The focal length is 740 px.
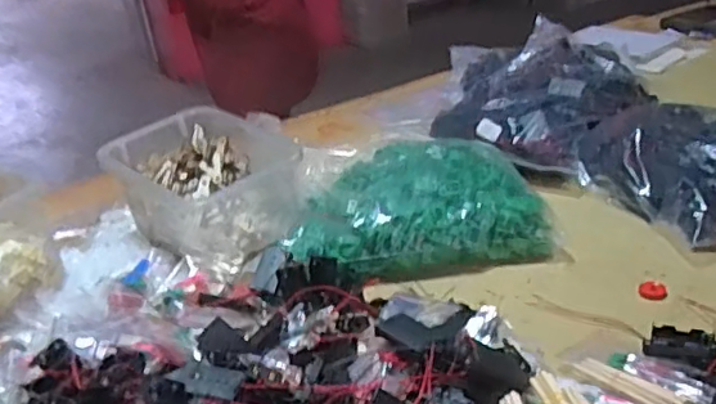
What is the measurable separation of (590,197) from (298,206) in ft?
1.282

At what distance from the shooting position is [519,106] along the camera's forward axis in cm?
105.8

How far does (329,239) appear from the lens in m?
0.845

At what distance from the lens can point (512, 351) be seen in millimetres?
620

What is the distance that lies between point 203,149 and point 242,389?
1.657ft

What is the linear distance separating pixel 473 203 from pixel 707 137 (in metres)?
0.314

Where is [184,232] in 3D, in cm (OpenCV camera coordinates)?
(-21.5, 3.9, 92.7)

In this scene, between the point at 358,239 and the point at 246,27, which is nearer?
the point at 358,239

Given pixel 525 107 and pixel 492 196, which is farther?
pixel 525 107

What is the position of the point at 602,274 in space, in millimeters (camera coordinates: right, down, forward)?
(274, 82, 809)

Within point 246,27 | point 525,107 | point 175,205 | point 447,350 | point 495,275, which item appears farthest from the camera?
point 246,27

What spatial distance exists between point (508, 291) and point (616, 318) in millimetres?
122

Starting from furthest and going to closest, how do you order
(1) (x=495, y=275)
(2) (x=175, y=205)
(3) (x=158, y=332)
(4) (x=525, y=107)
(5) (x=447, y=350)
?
(4) (x=525, y=107)
(2) (x=175, y=205)
(1) (x=495, y=275)
(3) (x=158, y=332)
(5) (x=447, y=350)

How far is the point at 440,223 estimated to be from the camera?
0.841 metres

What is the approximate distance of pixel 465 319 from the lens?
69.7 centimetres

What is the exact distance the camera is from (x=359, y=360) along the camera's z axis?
608 millimetres

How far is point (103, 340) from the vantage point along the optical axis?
703 mm

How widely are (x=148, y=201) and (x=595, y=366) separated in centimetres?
57.7

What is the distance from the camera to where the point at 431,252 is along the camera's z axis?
0.837 m

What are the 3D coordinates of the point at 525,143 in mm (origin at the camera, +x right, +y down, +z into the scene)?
(232, -80, 1021)

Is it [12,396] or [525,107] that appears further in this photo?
[525,107]

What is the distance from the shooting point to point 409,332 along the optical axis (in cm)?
61.8

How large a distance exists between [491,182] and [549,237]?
0.315 feet
